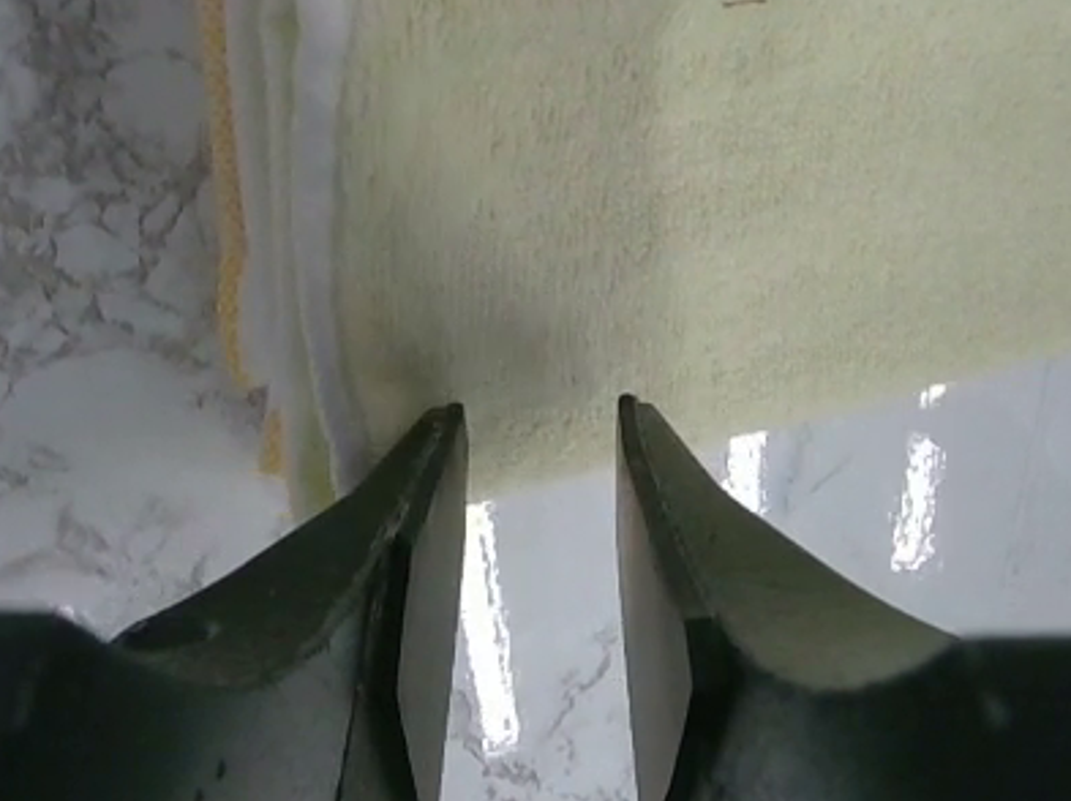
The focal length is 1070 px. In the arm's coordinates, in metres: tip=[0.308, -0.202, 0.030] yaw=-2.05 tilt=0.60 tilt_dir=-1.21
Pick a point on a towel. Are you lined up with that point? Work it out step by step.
Towel: at (758, 34)
Where the gripper would land if it went straight down: (498, 387)
Gap right in the image ≈ 0.039 m
Gap up in the image ≈ 0.050 m
Image right, in the arm's axes = (cos(yaw), sin(yaw)) = (cos(-2.05), sin(-2.05)) = (-0.461, -0.887)
Image up, in the arm's axes = (-sin(yaw), cos(yaw)) = (0.887, -0.461)
Move = gap right × image right + gap up × image up = 0.039 × (-0.461, -0.887) + 0.050 × (0.887, -0.461) = (0.026, -0.058) m
New position = tip + move = (0.308, -0.202) + (0.026, -0.058) = (0.334, -0.260) m
Length of the move = √(0.026² + (-0.058)²) = 0.064 m
Lined up (within 0.02 m)? 0.064 ≥ 0.02, so no
